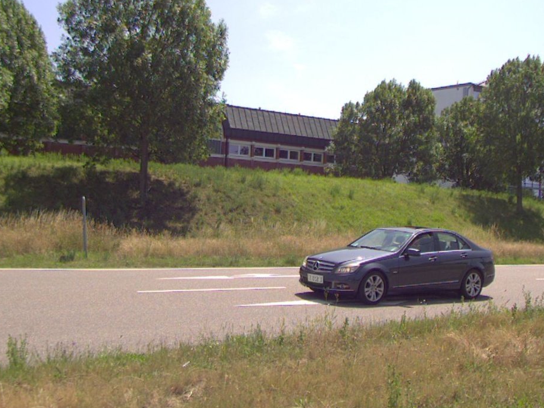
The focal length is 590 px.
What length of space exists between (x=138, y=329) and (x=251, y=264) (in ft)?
29.0

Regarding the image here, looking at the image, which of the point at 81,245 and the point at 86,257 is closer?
the point at 86,257

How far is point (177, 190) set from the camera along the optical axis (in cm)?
2884

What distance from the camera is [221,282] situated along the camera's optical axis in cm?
1226

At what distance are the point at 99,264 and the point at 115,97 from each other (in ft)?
34.3

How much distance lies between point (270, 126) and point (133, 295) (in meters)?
42.5

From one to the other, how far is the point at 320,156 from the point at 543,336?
48.2 meters

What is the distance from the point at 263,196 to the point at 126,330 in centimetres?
2379

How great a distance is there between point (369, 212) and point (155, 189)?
11.8m

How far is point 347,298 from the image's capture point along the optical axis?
10.8m

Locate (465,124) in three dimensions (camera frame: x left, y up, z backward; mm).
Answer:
(-13795, 5438, -42993)

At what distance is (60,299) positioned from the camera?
9.12 metres

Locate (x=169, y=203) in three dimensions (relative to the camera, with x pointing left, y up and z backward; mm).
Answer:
(4859, 18, -27476)

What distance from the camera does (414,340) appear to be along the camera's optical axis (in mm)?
6313

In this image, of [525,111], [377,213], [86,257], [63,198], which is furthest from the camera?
[525,111]

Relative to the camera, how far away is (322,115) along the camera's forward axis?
182 ft

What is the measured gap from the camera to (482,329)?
681 centimetres

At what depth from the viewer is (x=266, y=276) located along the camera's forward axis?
44.2ft

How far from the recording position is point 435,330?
22.0ft

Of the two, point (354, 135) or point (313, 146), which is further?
point (313, 146)

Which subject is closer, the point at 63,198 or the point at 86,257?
the point at 86,257

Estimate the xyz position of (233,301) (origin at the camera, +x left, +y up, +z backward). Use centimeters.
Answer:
(66, -160, -988)

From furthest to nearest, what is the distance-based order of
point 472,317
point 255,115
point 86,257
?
point 255,115 > point 86,257 > point 472,317
